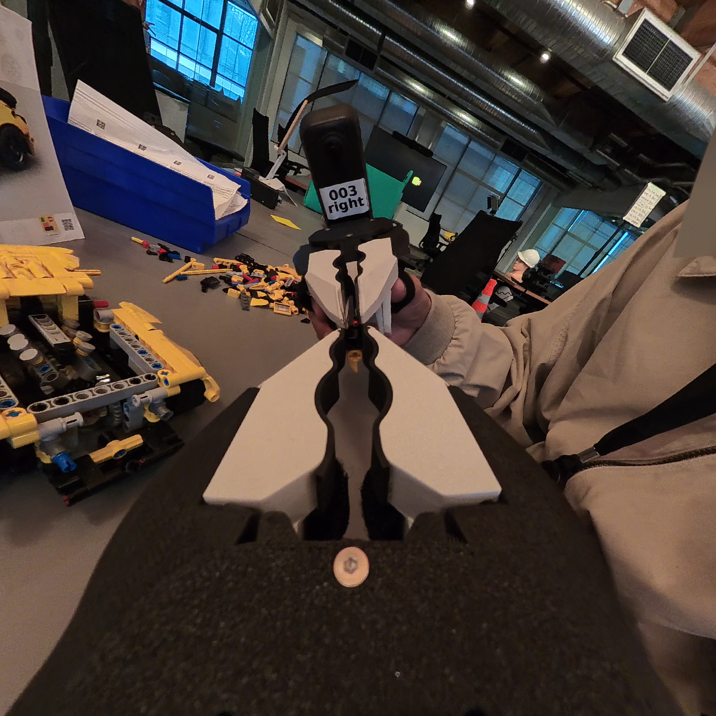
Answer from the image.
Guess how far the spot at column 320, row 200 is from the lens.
It's 26.2 cm away.
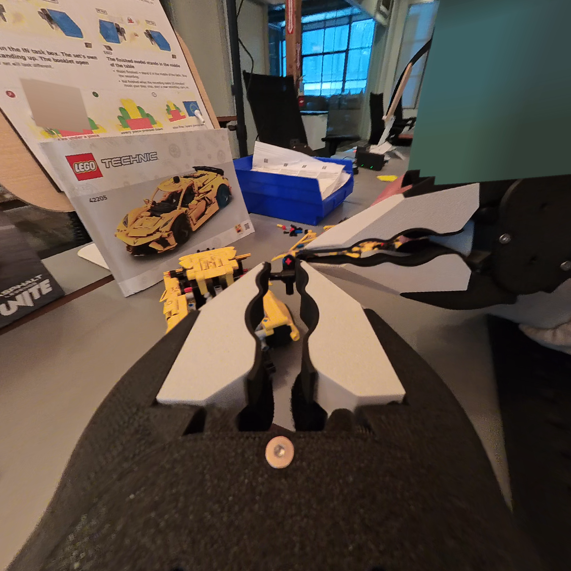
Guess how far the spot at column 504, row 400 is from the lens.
It's 20.7 cm away.
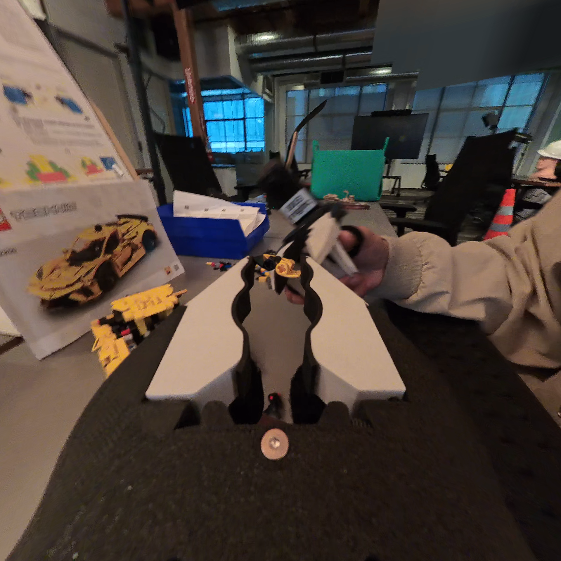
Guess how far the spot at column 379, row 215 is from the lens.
It's 103.5 cm away.
